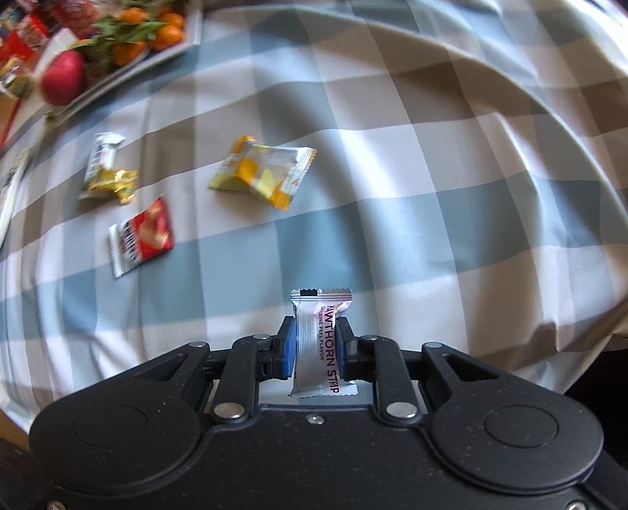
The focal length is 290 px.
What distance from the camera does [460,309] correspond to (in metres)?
0.19

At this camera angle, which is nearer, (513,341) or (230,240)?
(513,341)

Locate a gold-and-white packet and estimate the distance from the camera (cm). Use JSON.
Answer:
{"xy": [106, 172], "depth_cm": 22.3}

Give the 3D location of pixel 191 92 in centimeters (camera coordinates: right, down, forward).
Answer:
(-13.4, -17.4, 25.5)

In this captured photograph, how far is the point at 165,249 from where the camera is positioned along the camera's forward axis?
21.6 centimetres

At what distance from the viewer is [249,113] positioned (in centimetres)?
24.0

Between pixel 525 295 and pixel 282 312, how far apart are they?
6.90 inches

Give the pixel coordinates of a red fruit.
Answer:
(63, 78)

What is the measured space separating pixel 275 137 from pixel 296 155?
0.04 meters

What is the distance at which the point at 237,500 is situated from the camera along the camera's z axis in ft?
0.11

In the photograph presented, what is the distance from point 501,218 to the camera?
0.640ft

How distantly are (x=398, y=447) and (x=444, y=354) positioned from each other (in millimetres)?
43

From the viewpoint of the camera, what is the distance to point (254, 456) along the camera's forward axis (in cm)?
4.4

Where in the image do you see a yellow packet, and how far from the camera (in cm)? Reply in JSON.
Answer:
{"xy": [262, 172], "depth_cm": 21.0}

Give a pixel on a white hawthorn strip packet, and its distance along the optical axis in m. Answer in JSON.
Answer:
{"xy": [320, 345], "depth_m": 0.134}

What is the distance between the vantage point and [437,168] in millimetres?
215

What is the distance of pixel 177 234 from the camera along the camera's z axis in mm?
226

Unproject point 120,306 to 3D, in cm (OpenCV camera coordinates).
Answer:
(-17.9, 4.6, 22.0)

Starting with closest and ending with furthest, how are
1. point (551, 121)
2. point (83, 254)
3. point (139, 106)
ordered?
point (551, 121)
point (83, 254)
point (139, 106)

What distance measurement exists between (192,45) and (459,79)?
28.7 cm

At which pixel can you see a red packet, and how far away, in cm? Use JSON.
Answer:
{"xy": [143, 236], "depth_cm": 21.6}

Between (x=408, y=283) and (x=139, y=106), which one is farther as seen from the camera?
(x=139, y=106)
